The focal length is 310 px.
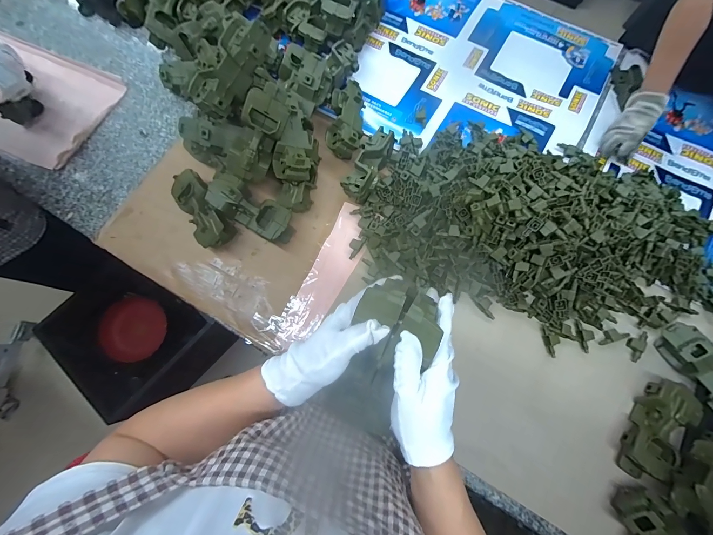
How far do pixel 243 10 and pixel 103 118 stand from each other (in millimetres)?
463

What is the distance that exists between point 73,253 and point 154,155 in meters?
0.447

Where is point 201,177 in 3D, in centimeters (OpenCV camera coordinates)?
(-34.7, -20.2, 68.7)

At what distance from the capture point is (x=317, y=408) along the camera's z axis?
375 mm

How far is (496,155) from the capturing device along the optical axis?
65.1 centimetres

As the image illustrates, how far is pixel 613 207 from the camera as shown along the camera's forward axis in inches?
23.76

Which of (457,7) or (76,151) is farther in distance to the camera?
(457,7)

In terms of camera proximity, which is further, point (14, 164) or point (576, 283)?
point (14, 164)

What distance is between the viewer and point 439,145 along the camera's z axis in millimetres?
725

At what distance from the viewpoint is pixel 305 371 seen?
0.294 m

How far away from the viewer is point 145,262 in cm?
67.6

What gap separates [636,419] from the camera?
0.574 m

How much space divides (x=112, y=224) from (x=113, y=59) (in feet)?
1.665

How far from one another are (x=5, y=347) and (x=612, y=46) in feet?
6.723

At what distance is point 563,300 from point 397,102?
1.991ft

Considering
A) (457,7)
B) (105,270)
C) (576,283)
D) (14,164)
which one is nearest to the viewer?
(576,283)

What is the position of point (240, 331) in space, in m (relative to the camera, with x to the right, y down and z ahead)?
(-0.240, 0.133, 0.636)

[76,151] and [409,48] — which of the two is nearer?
[76,151]

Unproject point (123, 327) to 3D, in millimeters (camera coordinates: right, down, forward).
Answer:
(-872, 224, 1149)

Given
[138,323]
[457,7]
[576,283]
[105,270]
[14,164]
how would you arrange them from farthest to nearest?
[138,323] → [105,270] → [457,7] → [14,164] → [576,283]

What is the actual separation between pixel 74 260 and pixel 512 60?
4.508 feet

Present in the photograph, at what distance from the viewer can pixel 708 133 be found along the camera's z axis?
2.426 ft

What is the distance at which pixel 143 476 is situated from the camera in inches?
8.40
